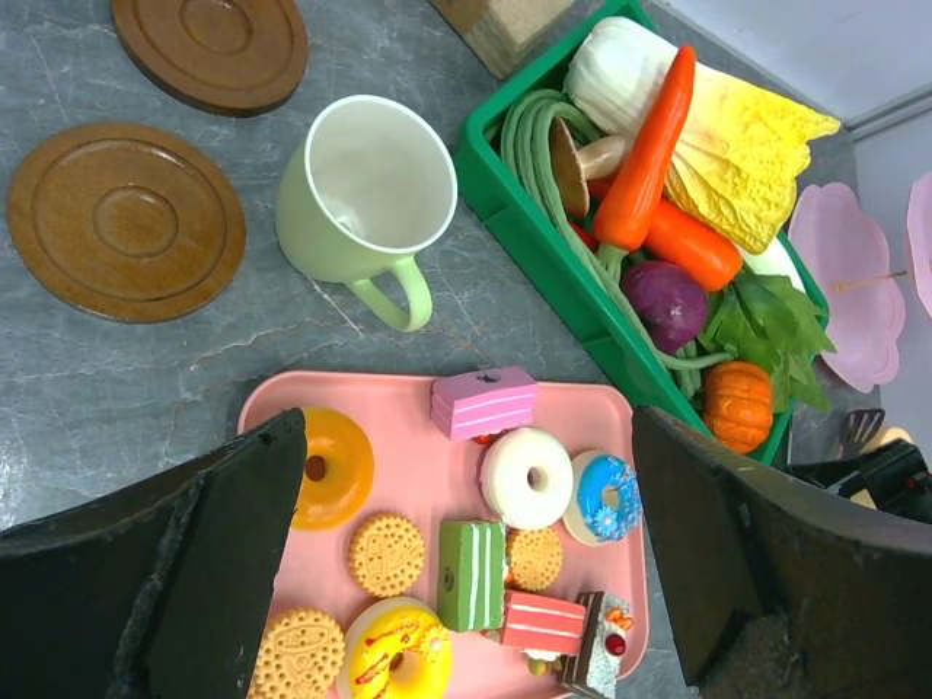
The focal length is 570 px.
Measuring in pixels up from the bottom edge of the photo, is the yellow donut located at column 399, row 651 at a lesser height than the pale-green mug?
A: no
B: yes
B
Cutting away the image from the bottom up, is the orange donut located at column 341, row 465 gone before the pale-green mug?
A: yes
B: no
A
In the camera's view, shifting the gripper which way, left or right, would widen the sideways gap to the yellow donut located at column 399, row 651?
A: left
B: right
B
Nudging the orange donut located at column 341, row 465 sideways with fingers on its right side in the camera's view: toward the gripper or away from the gripper?
A: toward the gripper
B: away from the gripper
B
